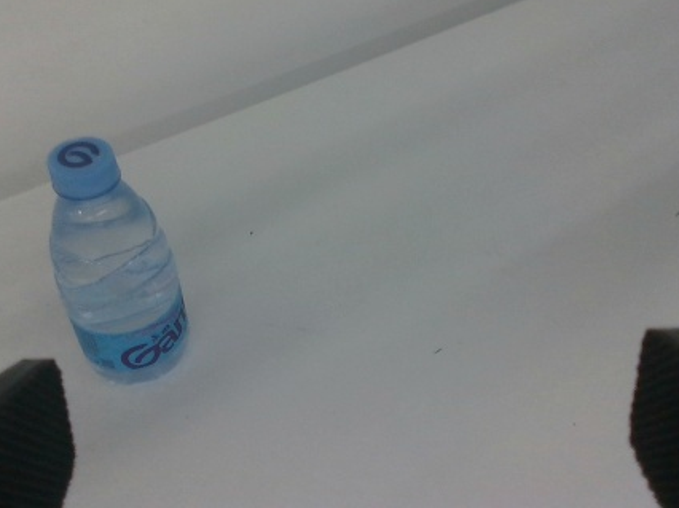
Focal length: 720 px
| the blue label at (123,351) depth value | 16.8 in |
| true width of the bottle | 2.5 in |
| line length the blue label at (123,351) to the bottle at (117,276) | 2.4 in |
